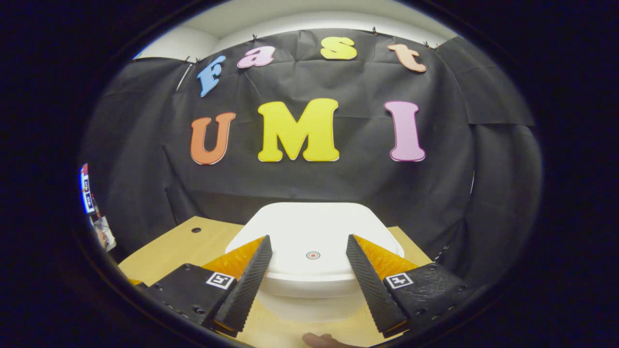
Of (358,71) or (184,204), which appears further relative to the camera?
(184,204)

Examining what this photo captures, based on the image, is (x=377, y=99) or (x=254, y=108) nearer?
(x=377, y=99)

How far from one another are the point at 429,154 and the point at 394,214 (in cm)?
36.3

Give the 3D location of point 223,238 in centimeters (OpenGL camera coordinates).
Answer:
(-39.9, -30.6, -56.2)

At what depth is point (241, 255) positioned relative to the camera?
10.3 cm

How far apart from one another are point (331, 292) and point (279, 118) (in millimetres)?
673

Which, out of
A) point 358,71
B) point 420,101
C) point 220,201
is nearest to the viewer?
point 420,101

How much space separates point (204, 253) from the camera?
43.1 centimetres

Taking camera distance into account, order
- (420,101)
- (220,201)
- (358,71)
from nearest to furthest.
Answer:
(420,101), (358,71), (220,201)

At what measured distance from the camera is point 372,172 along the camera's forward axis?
1.962ft

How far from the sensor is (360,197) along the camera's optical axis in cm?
63.2

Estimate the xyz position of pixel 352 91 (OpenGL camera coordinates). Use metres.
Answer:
(0.180, 0.440, -0.556)

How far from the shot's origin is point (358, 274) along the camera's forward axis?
0.322 ft

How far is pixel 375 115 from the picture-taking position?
0.553m

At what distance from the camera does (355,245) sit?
13.2 cm

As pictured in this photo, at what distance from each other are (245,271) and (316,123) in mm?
619

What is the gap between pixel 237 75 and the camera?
0.583 meters

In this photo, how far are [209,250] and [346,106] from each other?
2.920 ft

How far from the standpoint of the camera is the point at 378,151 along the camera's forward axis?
1.879ft

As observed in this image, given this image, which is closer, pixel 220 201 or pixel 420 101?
pixel 420 101

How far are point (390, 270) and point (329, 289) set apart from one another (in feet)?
0.228

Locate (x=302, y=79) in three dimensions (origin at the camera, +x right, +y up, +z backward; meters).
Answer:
(-0.044, 0.527, -0.575)

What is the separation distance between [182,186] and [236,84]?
2.448 ft
